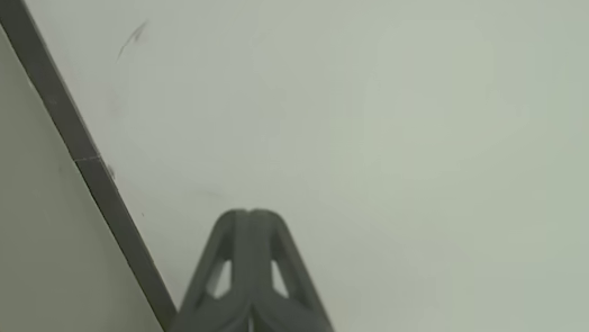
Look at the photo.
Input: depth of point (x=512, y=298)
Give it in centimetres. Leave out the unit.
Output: 87.0
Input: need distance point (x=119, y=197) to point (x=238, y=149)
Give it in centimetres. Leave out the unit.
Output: 22.1
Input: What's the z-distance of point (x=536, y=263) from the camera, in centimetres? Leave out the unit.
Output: 82.7
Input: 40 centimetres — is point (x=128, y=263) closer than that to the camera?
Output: No.
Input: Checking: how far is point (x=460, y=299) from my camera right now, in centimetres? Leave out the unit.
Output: 88.4
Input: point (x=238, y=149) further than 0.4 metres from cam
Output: Yes.
